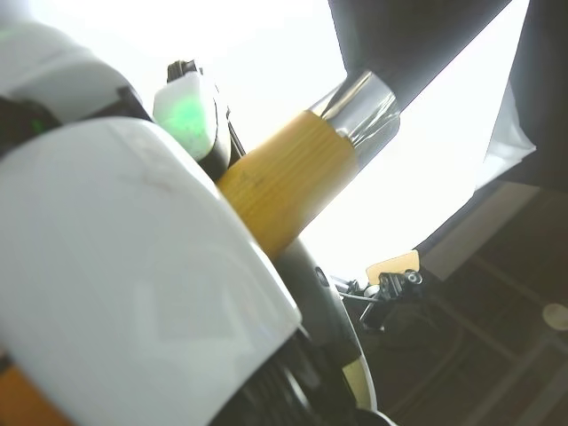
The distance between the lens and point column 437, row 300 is 198 centimeters.
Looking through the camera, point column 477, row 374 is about 179 centimeters away.
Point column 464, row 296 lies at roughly 192 centimeters from the camera.
